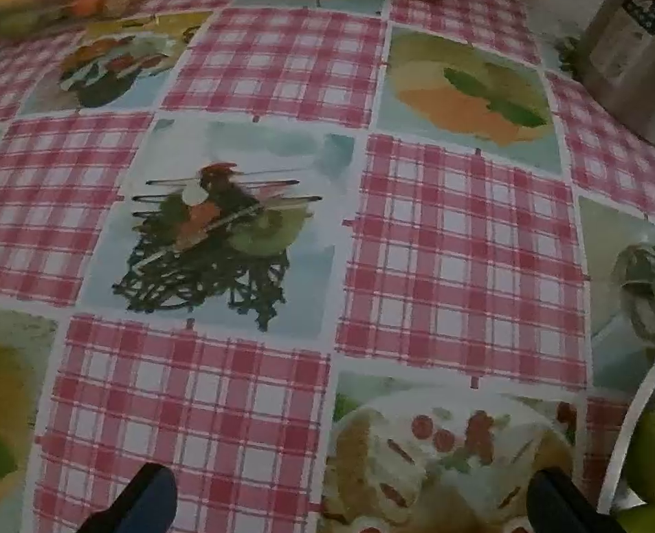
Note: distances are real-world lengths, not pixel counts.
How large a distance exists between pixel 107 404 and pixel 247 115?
16.2 centimetres

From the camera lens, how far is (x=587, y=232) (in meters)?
0.204

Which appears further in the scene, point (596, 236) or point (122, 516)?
point (596, 236)

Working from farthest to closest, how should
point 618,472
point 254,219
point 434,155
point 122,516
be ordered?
point 434,155 → point 254,219 → point 618,472 → point 122,516

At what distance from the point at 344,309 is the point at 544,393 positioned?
9.7 cm

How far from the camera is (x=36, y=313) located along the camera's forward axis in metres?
0.168

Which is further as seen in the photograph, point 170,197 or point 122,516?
point 170,197

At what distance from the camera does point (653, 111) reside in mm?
233

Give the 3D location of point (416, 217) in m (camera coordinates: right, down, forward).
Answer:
(0.042, -0.024, 0.197)

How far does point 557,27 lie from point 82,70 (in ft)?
1.303

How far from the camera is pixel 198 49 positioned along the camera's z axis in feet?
0.813

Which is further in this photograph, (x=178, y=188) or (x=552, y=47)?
(x=552, y=47)

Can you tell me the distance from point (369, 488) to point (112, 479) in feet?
0.345

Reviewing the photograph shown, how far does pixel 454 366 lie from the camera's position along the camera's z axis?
16.7cm

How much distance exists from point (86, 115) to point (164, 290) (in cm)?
14.1

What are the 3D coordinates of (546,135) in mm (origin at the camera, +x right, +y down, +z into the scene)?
(134, -88, 232)

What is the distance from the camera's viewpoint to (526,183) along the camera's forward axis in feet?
0.702

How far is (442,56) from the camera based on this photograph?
25.7 cm

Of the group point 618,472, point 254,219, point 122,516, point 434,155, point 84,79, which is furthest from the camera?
point 84,79

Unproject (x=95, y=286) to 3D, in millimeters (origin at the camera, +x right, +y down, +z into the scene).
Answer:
(-107, 5, 175)

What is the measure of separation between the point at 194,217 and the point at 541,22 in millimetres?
351

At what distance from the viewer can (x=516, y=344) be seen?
173 millimetres

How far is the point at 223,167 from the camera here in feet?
0.674
